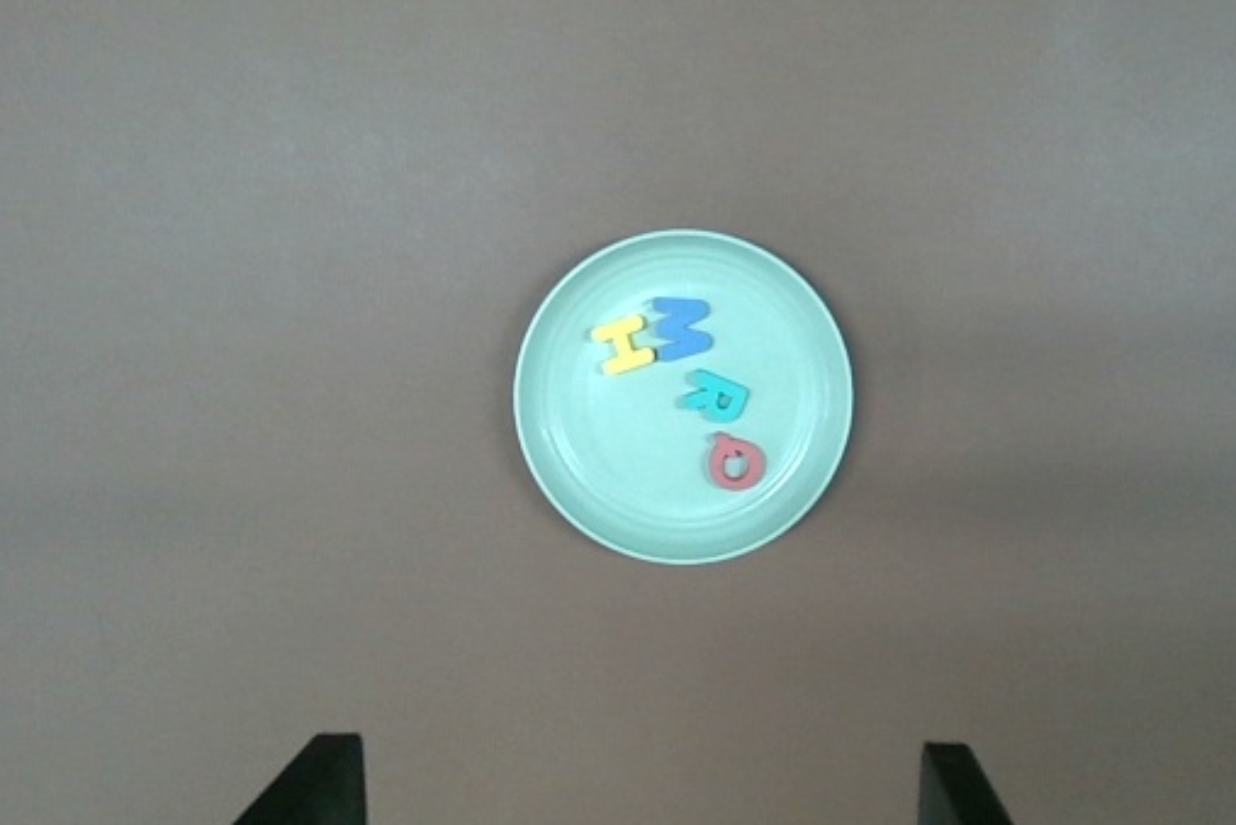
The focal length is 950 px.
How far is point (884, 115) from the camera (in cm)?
55.5
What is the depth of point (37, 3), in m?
0.533
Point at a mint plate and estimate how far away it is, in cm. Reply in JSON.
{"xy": [621, 478], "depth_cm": 58.8}
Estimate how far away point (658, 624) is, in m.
0.612
